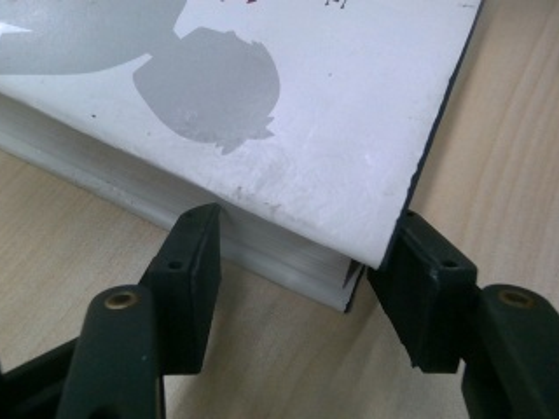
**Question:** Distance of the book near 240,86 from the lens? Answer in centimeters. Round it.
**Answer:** Estimated at 8 cm.

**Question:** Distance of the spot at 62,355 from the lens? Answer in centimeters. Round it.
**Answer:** Estimated at 6 cm.

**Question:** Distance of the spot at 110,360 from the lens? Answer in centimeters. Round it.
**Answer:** Estimated at 5 cm.

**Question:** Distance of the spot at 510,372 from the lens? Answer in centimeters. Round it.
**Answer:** Estimated at 5 cm.

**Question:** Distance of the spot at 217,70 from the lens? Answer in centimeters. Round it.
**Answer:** Estimated at 9 cm.

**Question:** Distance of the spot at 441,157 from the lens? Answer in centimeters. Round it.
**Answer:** Estimated at 13 cm.

